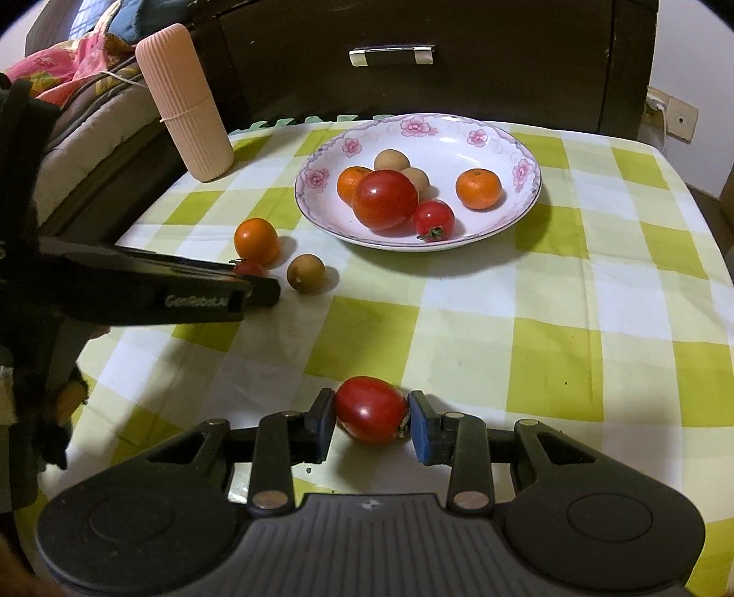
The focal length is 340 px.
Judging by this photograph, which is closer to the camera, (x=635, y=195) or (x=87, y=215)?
(x=635, y=195)

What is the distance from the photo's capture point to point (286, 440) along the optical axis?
0.262 feet

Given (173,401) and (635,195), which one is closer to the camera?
(173,401)

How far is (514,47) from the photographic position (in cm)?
23.2

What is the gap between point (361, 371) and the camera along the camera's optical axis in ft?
0.600

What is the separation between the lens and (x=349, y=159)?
0.276 metres

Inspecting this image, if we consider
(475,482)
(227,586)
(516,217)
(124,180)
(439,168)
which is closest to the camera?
(227,586)

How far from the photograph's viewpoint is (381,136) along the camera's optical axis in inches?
11.05

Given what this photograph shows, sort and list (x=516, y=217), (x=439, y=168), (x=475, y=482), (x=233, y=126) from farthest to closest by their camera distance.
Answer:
(x=233, y=126)
(x=439, y=168)
(x=516, y=217)
(x=475, y=482)

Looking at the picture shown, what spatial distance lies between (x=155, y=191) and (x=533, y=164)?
16.46 inches

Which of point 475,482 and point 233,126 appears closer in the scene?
point 475,482

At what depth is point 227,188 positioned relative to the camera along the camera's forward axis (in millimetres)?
317

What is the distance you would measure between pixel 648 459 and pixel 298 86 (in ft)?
1.588

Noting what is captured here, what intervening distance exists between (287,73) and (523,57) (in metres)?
0.274

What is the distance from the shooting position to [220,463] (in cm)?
7.3

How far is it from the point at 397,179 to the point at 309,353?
0.392 ft

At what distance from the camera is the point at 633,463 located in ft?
0.404

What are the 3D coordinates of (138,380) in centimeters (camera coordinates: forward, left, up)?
(19.7, 16.2, -4.3)

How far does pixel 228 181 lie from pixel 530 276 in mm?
309

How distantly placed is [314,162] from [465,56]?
19.6 centimetres

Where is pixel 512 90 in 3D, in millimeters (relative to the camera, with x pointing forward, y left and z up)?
(271, -146, 235)

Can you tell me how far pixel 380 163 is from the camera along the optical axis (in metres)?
0.248

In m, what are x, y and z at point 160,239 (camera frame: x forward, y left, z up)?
(0.286, 0.207, 0.079)
